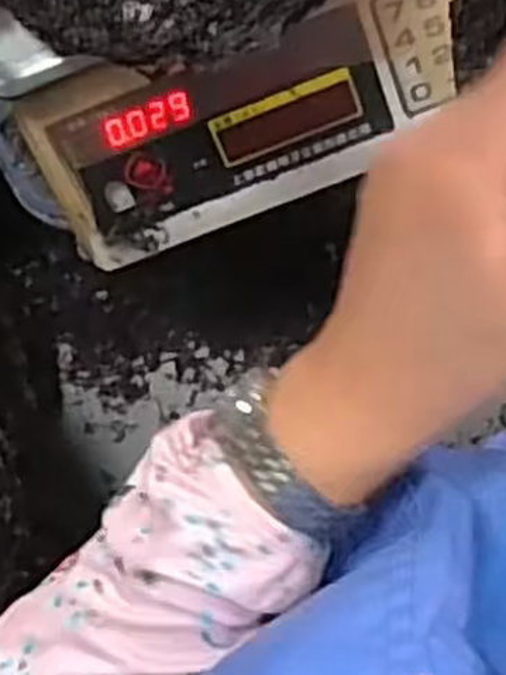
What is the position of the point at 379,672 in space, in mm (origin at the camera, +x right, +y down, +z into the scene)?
(33, 86, 265)

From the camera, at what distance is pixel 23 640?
0.354 meters

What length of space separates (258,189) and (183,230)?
0.174ft

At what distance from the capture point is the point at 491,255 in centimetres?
27.7

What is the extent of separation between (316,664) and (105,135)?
0.379m

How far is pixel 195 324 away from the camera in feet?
2.687

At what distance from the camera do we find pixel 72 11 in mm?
478

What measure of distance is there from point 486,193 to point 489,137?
0.016m

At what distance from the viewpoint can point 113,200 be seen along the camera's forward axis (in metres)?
0.597

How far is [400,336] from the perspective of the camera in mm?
305

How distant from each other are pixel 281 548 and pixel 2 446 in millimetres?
374

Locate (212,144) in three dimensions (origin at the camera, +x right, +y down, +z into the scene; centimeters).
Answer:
(-2.4, -11.4, 58.2)

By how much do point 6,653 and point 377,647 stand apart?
146mm

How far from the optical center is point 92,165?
58.2cm

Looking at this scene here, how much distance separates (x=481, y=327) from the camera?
288 mm

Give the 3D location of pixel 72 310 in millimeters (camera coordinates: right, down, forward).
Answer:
(-150, -23, 834)

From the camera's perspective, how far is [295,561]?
1.090 ft
